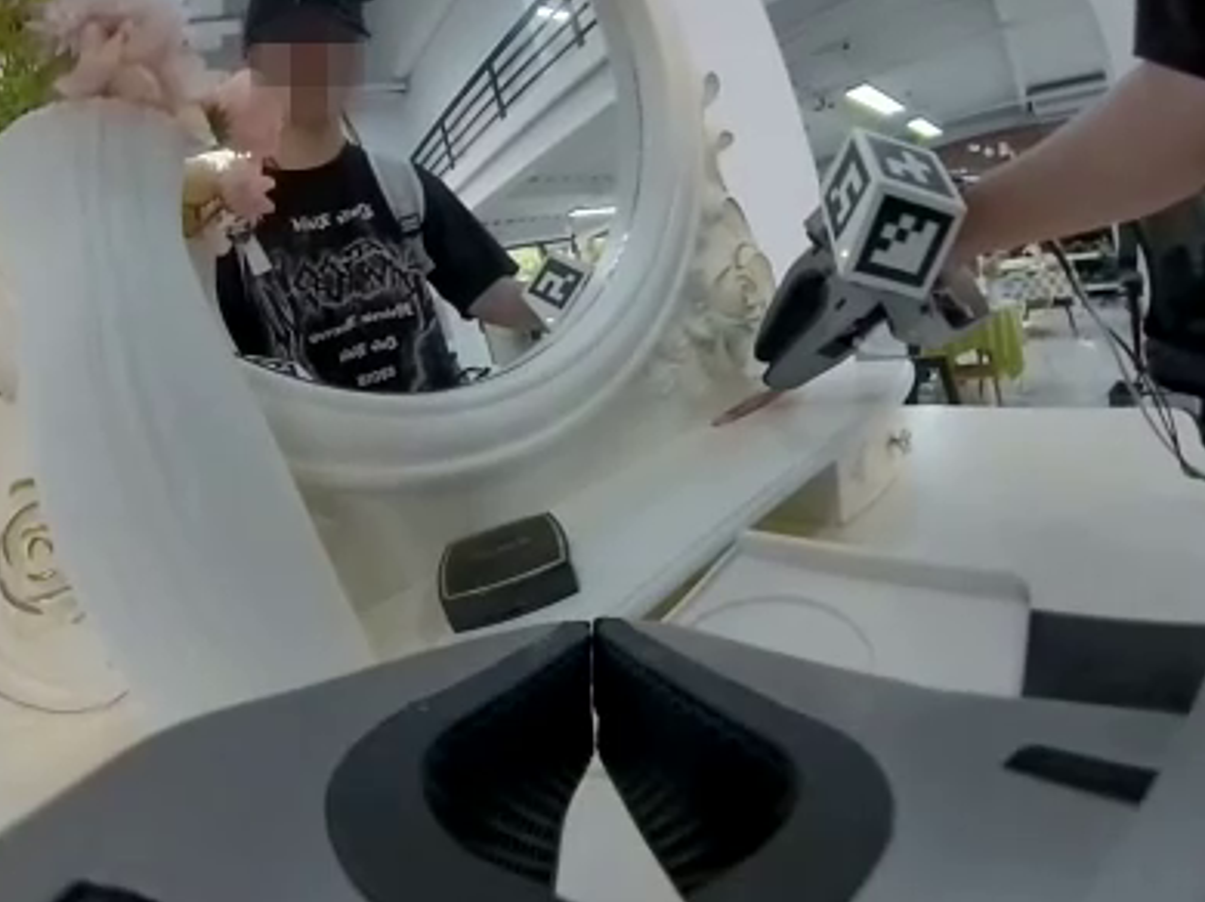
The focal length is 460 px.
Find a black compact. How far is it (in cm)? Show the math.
Location: (505, 566)
Edges: (440, 594), (569, 551)
Span in the image = √((569 - 440)² + (594 - 551)²) = 136 px
Physical span ≈ 6.4 cm
Depth = focal length × physical span / span in the image = 460 × 6.4 / 136 = 21.6 cm
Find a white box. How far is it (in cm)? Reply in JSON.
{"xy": [885, 625], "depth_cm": 15.4}
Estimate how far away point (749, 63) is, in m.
0.510
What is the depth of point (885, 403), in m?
0.359
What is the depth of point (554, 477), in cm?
30.3
